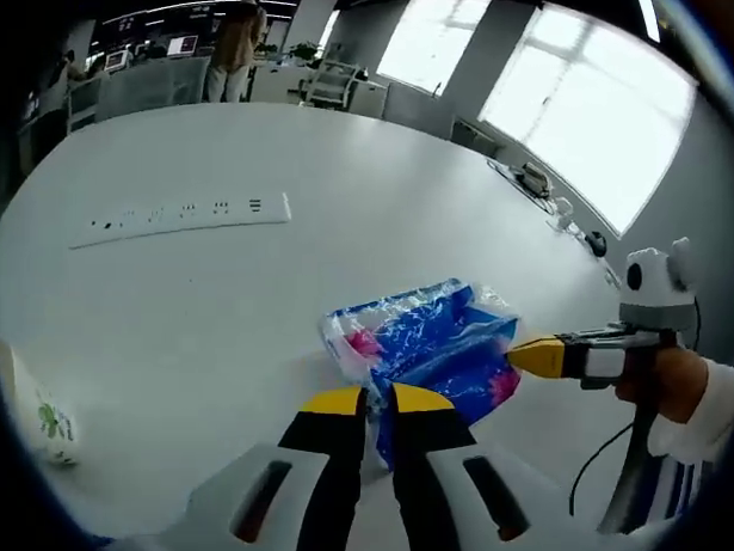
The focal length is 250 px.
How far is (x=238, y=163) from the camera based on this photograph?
0.318 metres

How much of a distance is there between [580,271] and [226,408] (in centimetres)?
83.9

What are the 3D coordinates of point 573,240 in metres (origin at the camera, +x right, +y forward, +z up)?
(0.827, 0.757, 0.139)

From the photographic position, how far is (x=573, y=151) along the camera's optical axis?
134.3 centimetres

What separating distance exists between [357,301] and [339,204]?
0.497ft

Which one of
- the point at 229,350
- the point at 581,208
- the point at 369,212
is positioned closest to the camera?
the point at 229,350

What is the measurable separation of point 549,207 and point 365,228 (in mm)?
1135

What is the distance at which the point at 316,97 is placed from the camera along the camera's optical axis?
2353mm

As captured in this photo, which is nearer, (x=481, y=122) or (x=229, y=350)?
(x=229, y=350)

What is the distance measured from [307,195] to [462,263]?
0.226 metres

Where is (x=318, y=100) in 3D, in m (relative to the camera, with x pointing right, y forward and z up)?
(-0.598, 2.422, 2.046)

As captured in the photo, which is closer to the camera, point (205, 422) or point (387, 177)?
point (205, 422)

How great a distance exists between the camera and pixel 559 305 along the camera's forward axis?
1.190ft

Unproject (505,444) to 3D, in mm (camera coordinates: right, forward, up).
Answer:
(124, 166, -154)

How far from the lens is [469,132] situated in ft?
5.635

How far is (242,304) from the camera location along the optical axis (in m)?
0.185

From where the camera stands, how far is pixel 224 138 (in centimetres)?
36.5

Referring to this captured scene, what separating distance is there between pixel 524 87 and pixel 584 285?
2.225 meters

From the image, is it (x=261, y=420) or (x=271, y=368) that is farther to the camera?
(x=271, y=368)

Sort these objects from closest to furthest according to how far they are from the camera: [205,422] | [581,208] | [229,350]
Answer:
[205,422] → [229,350] → [581,208]

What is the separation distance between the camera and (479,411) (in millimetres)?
137

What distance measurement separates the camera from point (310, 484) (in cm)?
4.7

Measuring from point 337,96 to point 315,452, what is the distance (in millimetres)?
3251
